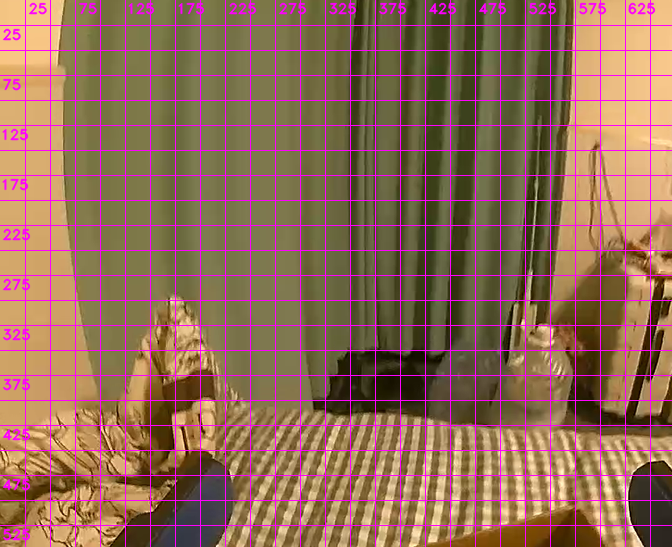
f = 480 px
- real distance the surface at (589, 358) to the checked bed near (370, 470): 1.58 meters
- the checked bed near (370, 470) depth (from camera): 0.52 meters
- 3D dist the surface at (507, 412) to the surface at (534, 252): 0.83 meters
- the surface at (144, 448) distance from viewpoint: 0.49 meters
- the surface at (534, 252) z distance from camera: 2.03 meters
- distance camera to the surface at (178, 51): 0.89 meters
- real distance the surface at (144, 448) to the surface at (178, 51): 0.76 meters
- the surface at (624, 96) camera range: 1.69 meters
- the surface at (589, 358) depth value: 1.75 meters
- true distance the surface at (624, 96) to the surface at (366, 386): 1.68 meters
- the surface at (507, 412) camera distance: 1.51 meters
